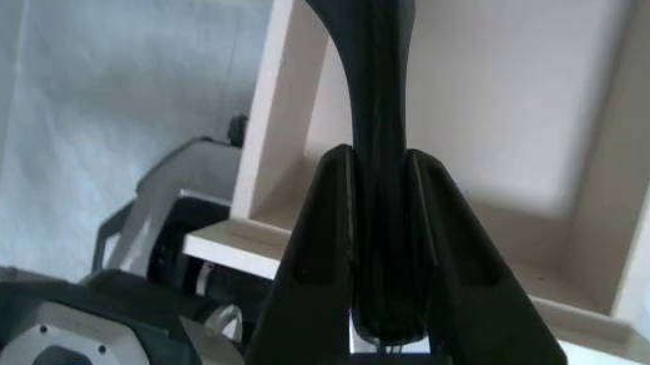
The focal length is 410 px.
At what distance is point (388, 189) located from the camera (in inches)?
4.14

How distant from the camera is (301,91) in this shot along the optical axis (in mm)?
423

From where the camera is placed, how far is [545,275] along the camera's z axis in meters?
0.404

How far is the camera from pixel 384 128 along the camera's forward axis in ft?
0.352

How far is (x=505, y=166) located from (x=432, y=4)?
0.193 meters

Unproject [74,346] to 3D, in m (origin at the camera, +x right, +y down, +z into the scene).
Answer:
(-0.206, 0.136, 0.353)

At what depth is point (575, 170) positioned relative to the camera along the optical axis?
409mm

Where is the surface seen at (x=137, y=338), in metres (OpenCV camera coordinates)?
(-0.154, 0.129, 0.352)

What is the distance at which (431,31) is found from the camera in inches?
17.07

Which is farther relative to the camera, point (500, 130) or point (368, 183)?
point (500, 130)

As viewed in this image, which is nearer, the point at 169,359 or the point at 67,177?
the point at 169,359

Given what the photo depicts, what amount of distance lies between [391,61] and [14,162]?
1.264 m

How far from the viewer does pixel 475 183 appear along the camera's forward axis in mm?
445

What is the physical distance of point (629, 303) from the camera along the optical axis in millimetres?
294

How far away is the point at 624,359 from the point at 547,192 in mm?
186

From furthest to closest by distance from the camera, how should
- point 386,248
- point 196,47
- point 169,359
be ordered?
point 196,47, point 169,359, point 386,248

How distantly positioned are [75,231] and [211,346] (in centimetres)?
90.3

